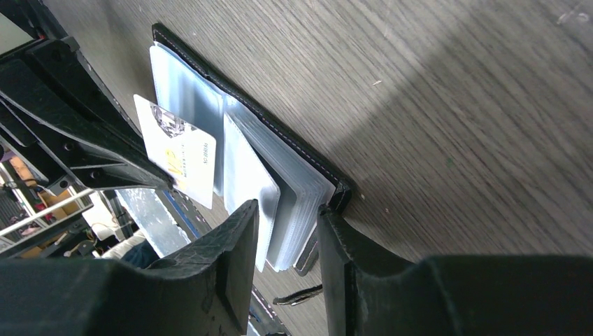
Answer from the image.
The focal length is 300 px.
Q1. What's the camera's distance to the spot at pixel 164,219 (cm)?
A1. Maybe 47.1 centimeters.

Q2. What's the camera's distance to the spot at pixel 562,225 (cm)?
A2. Maybe 8.0 centimeters.

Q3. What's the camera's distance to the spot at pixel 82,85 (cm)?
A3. Maybe 21.1 centimeters.

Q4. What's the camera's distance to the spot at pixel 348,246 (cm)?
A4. Maybe 8.9 centimeters.

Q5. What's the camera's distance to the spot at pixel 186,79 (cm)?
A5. Maybe 17.1 centimeters.

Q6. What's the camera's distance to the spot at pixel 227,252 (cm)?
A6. Maybe 8.4 centimeters.

